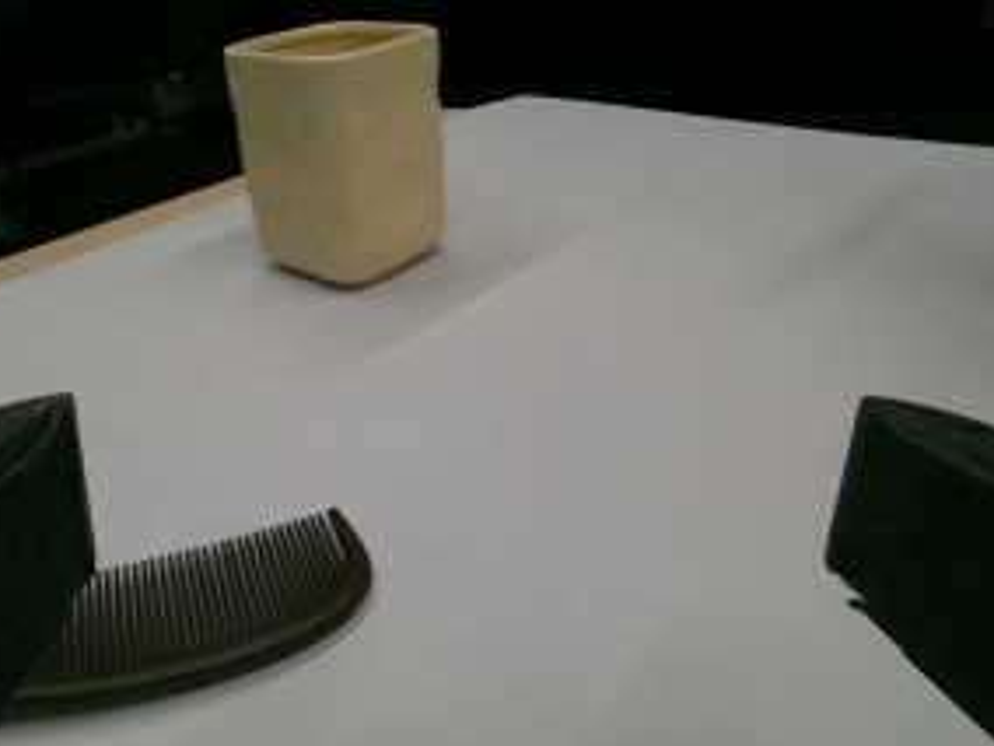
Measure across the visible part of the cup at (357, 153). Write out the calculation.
Actual span ≈ 9.8 cm
Opposite edges: (244, 159), (443, 149)
Span in the image = sqrt((443 - 244)^2 + (159 - 149)^2) = 199 px
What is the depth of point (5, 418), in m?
0.09
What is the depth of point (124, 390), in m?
0.32
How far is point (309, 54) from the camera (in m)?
0.38
